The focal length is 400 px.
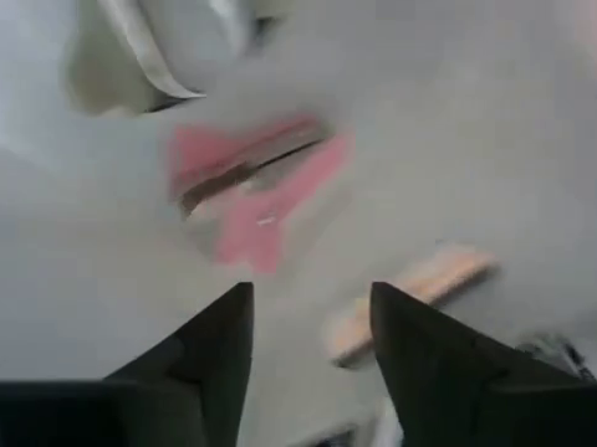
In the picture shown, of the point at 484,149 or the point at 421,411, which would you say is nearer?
the point at 421,411

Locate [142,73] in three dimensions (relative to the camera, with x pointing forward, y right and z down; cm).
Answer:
(11.0, -4.4, -4.2)

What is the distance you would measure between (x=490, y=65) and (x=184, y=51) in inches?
4.02

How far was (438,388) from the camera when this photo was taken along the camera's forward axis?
0.072 m

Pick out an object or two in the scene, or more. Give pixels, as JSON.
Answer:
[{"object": "pale orange strip", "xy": [444, 271]}]

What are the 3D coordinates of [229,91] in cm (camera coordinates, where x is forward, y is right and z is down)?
(12.1, -2.1, -4.0)

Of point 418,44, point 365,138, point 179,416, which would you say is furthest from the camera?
point 365,138

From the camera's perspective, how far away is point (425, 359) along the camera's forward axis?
7.6 cm

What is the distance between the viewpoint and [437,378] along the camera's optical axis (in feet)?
0.236

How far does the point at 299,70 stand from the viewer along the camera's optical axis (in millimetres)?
122

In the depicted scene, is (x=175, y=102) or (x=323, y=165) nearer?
(x=175, y=102)

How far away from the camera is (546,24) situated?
13.4 cm

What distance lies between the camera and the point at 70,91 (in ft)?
0.356

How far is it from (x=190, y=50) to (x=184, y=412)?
9.4 centimetres

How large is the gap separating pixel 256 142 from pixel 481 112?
8.5cm

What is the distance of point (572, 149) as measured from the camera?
0.178m

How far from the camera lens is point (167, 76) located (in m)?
0.112

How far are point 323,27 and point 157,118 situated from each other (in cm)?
5.6
